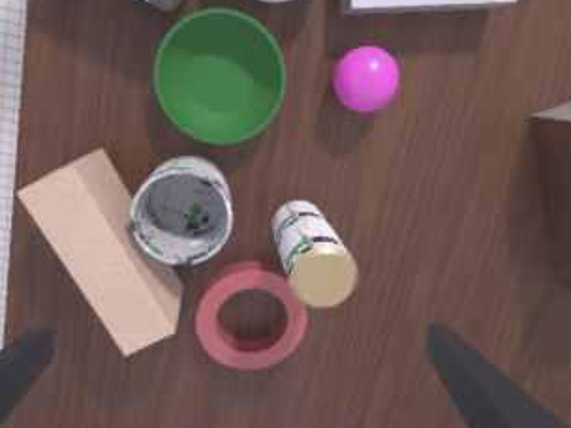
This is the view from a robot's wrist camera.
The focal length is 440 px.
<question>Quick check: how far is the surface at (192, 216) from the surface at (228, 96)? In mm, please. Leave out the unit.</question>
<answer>124</answer>
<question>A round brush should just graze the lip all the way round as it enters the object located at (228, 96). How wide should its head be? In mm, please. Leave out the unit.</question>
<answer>107</answer>
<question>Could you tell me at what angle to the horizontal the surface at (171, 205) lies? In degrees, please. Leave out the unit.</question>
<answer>0</answer>
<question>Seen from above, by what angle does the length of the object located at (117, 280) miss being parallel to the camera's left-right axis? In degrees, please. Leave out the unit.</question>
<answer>66</answer>
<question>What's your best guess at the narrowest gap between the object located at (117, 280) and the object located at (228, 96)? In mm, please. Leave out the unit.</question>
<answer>74</answer>
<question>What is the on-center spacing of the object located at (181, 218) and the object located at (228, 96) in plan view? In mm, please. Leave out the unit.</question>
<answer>118</answer>
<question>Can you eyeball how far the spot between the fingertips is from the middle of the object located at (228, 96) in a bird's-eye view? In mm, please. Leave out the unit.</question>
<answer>68</answer>
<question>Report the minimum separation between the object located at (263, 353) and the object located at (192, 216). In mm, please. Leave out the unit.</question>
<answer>47</answer>
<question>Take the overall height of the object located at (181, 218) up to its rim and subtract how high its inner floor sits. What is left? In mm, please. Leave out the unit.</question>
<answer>74</answer>
